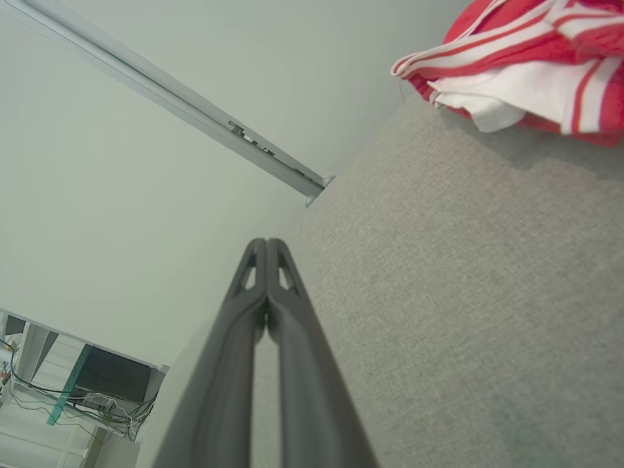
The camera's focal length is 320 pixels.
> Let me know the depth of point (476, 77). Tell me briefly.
Its depth is about 8 in.
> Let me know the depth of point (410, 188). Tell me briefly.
Its depth is about 11 in.
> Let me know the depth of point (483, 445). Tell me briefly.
Its depth is about 6 in.
